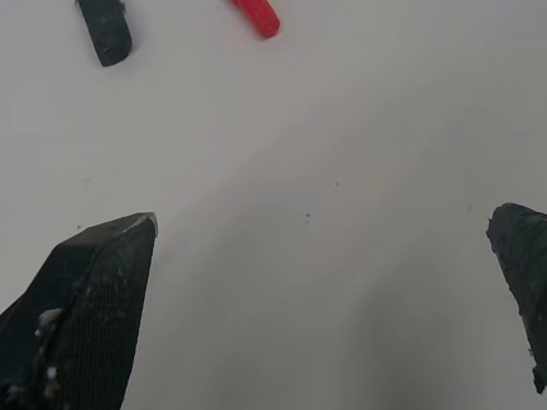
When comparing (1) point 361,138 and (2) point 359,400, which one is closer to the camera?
(2) point 359,400

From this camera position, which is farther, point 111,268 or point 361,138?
point 361,138

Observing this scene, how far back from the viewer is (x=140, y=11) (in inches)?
8.29

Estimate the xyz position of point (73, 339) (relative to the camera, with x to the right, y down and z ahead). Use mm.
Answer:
(-25, 17, 65)

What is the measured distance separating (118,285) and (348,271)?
0.290 feet

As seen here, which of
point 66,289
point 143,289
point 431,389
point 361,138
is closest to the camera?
point 66,289

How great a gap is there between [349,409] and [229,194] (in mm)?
76

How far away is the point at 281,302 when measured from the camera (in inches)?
5.88

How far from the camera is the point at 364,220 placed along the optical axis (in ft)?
0.54

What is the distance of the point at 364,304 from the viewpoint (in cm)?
14.9

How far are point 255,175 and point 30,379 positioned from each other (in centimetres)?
12.2

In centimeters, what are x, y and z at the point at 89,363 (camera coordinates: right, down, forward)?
(-2.5, 2.2, 6.9)

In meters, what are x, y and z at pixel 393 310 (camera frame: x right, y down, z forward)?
(0.035, 0.031, 0.146)

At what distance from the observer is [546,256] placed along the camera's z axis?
8.1 centimetres

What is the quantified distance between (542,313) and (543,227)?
0.01 metres

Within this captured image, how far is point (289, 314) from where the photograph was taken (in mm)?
148

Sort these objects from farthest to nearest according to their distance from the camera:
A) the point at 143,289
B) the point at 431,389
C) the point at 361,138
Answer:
1. the point at 361,138
2. the point at 431,389
3. the point at 143,289

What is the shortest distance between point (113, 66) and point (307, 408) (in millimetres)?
145

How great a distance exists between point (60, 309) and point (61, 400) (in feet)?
0.04

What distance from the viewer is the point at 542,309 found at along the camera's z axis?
0.08 m

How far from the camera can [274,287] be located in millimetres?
152

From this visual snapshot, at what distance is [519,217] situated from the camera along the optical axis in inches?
3.61
